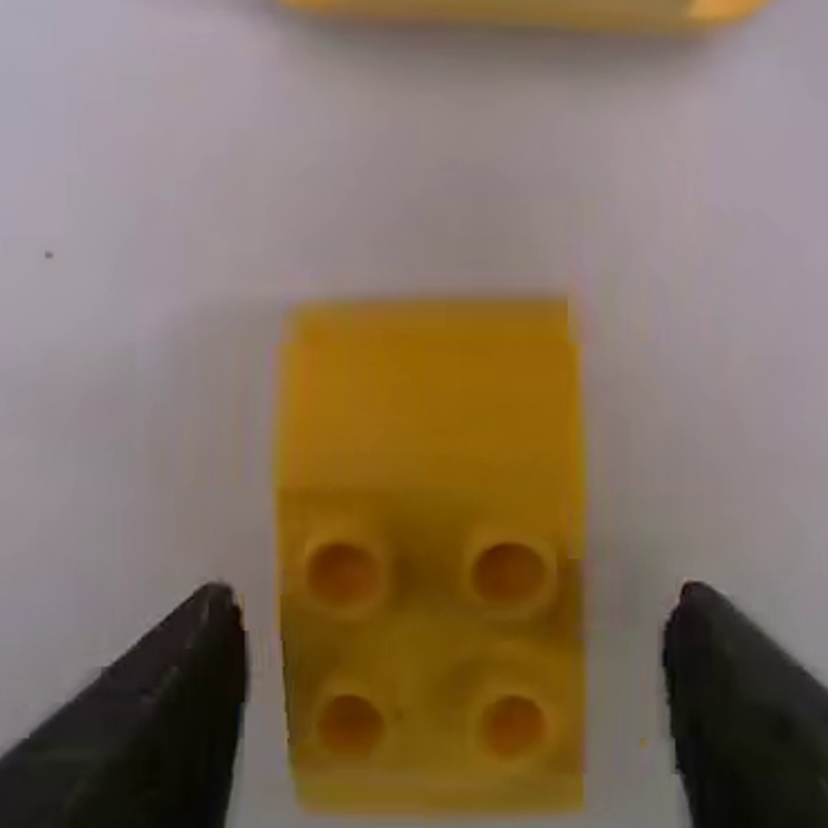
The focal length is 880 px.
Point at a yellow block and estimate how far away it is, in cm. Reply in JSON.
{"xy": [429, 422], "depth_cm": 8.5}
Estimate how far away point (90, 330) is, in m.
0.106
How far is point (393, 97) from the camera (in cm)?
10.1
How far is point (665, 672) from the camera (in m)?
0.103
